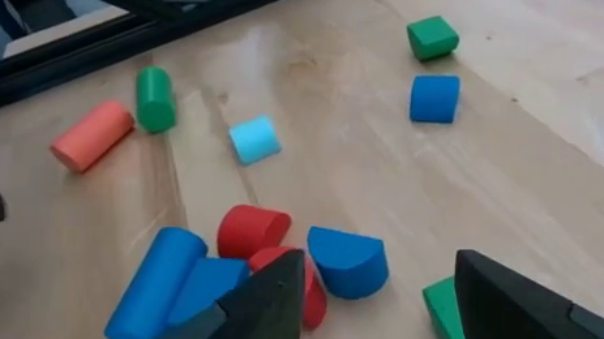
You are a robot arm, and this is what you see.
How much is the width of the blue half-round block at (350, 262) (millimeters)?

35 mm

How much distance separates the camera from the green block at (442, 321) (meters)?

0.178 m

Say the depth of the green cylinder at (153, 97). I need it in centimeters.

33.9 cm

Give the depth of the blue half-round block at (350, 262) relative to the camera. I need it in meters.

0.197 m

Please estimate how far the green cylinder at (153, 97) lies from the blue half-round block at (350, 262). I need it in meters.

0.236 m

